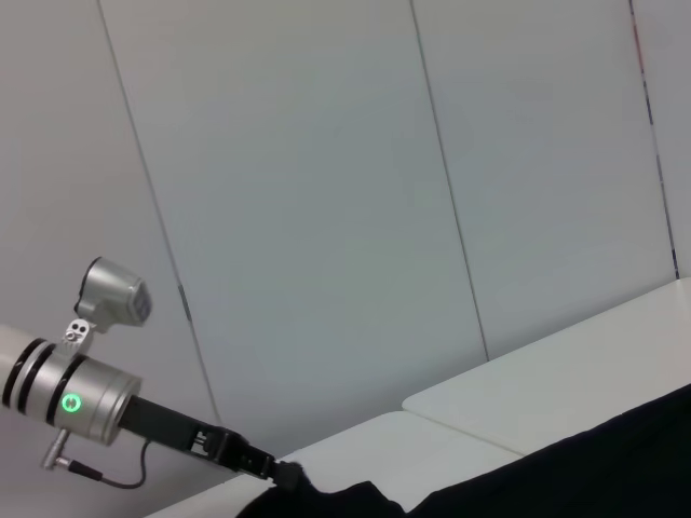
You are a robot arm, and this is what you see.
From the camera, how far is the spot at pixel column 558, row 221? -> 1.002 m
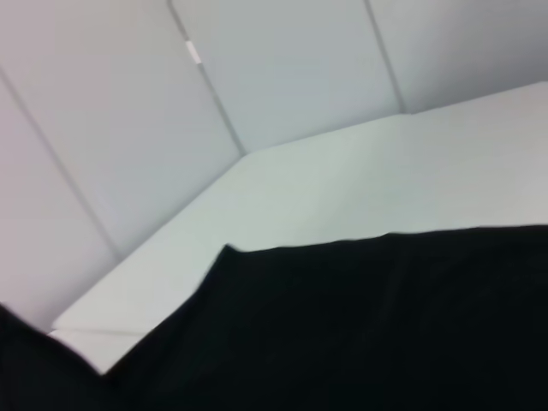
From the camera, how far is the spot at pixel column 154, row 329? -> 0.657 m
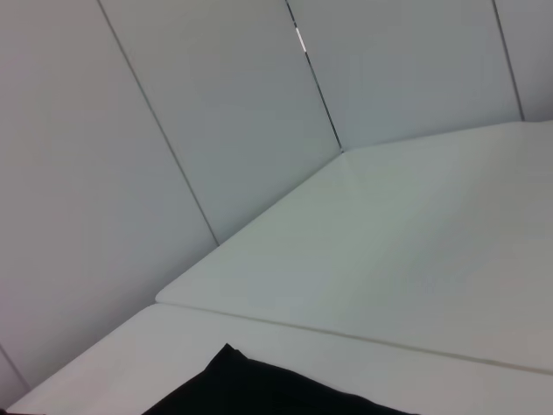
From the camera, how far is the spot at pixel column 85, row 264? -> 0.870 m
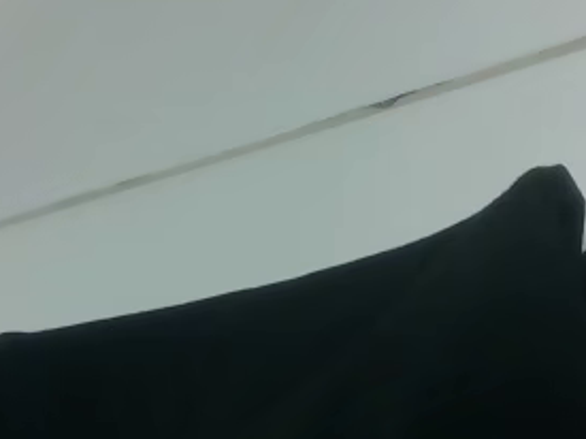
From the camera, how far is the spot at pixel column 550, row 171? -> 0.344 m
